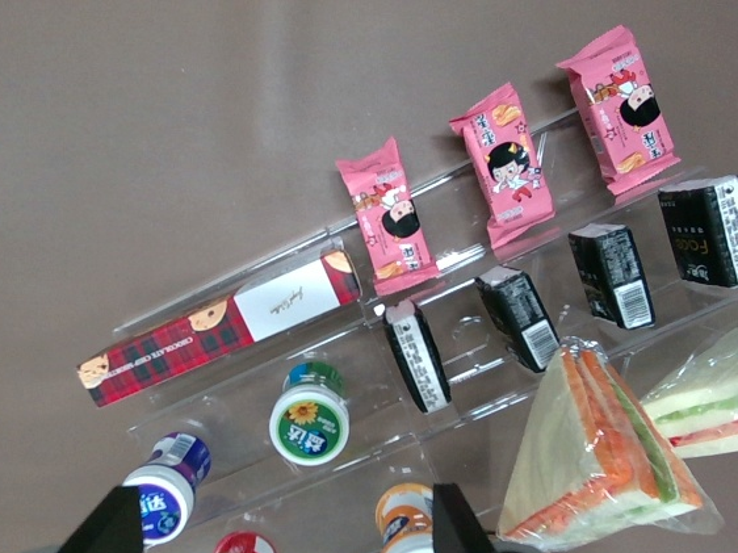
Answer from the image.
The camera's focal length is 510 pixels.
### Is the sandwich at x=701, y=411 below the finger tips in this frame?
No

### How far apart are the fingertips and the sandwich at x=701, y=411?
Around 30.0 cm

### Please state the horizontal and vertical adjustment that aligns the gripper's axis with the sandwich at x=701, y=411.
25.0 cm right, 2.9 cm down

